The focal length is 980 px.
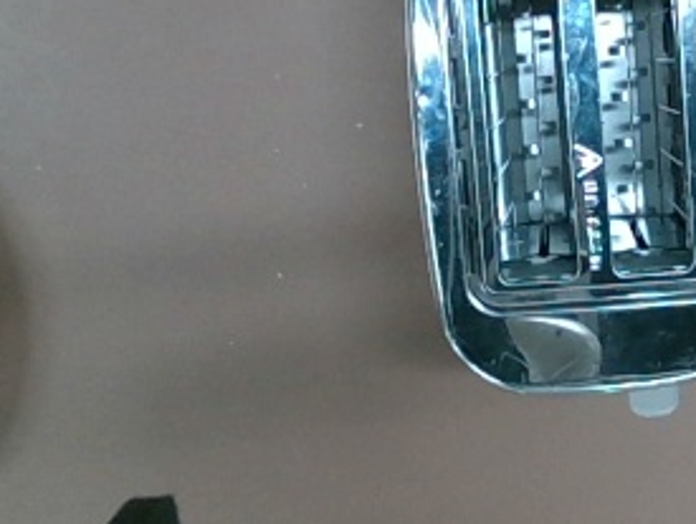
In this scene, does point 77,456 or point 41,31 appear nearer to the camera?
point 41,31

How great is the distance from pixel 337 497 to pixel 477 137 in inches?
12.83

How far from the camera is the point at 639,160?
456 mm

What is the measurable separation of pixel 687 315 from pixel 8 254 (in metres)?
0.454

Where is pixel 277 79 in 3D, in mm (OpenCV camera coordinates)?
(-43, -116, 628)

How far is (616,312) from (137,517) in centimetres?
31.6

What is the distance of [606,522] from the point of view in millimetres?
642

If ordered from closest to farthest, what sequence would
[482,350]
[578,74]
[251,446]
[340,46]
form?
[578,74], [482,350], [340,46], [251,446]

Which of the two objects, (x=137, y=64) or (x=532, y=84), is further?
(x=137, y=64)

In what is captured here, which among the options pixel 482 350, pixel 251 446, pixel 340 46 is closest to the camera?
pixel 482 350

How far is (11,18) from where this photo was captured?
0.657 m

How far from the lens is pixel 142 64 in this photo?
645mm

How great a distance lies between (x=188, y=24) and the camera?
0.633m

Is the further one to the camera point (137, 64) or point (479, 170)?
point (137, 64)

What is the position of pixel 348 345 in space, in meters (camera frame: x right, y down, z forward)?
(0.002, 0.053, 0.654)

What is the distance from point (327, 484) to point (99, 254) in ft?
0.692

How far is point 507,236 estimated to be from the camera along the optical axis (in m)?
0.446

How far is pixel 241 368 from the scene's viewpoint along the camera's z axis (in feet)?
2.206

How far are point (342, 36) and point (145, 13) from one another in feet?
0.414

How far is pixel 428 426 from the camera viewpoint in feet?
2.145

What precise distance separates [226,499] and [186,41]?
0.302 metres

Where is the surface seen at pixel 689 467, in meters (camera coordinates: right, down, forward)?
(0.221, 0.134, 0.623)

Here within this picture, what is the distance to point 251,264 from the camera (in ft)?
2.153
